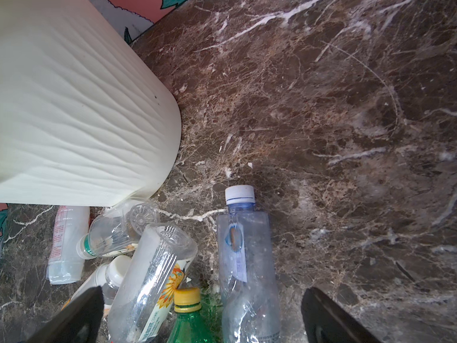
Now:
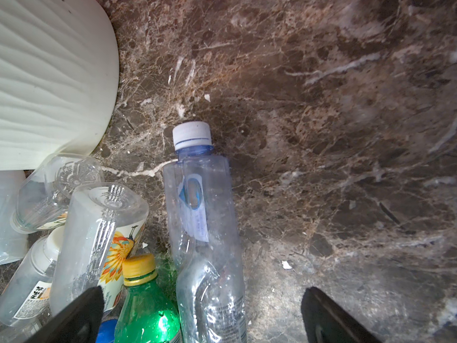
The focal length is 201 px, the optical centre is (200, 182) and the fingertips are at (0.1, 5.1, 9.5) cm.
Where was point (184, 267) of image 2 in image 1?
[232, 298]
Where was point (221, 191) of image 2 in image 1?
[259, 239]
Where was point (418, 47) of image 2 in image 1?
[414, 147]
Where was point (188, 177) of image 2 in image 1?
[232, 225]
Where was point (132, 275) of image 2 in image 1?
[182, 303]
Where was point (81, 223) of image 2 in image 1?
[150, 254]
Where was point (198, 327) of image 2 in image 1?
out of view
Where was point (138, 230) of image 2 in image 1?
[189, 265]
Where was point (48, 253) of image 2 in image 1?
[109, 277]
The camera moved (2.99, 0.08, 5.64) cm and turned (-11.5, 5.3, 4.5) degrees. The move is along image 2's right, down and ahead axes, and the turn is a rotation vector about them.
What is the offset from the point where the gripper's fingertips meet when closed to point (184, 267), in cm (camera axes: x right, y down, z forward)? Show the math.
Same point in image 1: (232, 298)
Lens distortion: small
Corrected for the turn = (232, 298) rotated by (11.5, -5.3, -4.5) degrees = (218, 246)
Disparity in x = 218 - 184 = 34 px
Pixels from centre = 218 - 200 = 18 px
Depth = (focal length × move right - pixels from centre × move ahead) / disparity = (201 × 2.99 - 18 × 5.64) / 34 = (600.99 - 101.52) / 34 = 499.47 / 34 = 14.7 cm
Right of the camera ≈ -1.2 cm
Down from the camera ≈ 5.8 cm
Offset = (right, down, depth) - fingertips = (-1.2, 5.8, 14.7) - (0.1, 5.1, 9.5) = (-1.3, 0.7, 5.2) cm
Between the fingers? no
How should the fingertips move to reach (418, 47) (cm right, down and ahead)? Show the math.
Same point in image 1: (414, 147)
Lens distortion: small, but non-square pixels can throw off triangulation
Estimated depth ≈ 13.3 cm
Right of the camera ≈ 14.4 cm
Down from the camera ≈ -8.3 cm
Offset = (right, down, depth) - fingertips = (14.4, -8.3, 13.3) - (0.1, 5.1, 9.5) = (14.3, -13.4, 3.8) cm
Between the fingers? no
